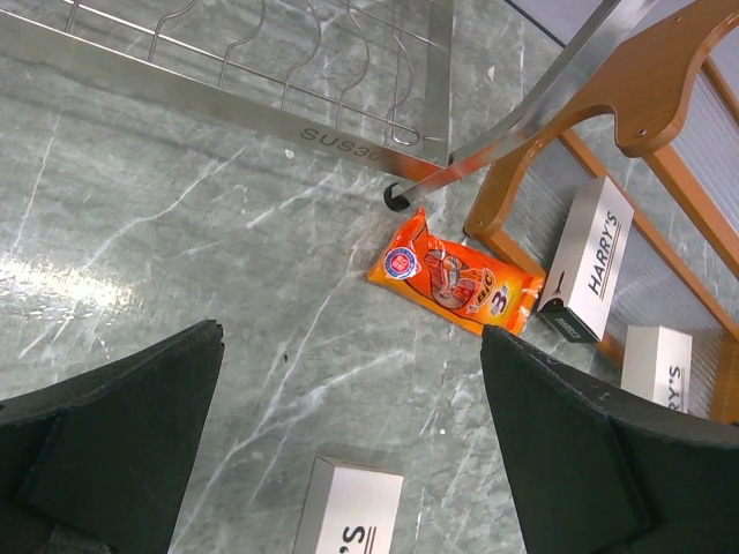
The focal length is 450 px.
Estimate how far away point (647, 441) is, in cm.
6.1
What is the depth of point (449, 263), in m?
0.37
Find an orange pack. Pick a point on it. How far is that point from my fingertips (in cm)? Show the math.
Where the fingertips would meet: at (349, 333), depth ≈ 14.9 cm
Orange pack: at (465, 285), depth ≈ 37.4 cm
Ahead = object depth - fingertip depth = 37.4 - 14.9 = 22.5 cm
Right of the fingertips ≈ 8.7 cm
Down from the fingertips ≈ -1.3 cm
Distance = sqrt(ahead^2 + right^2 + down^2) = sqrt(22.5^2 + 8.7^2 + (-1.3)^2) = 24.2 cm
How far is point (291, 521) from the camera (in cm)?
30.7
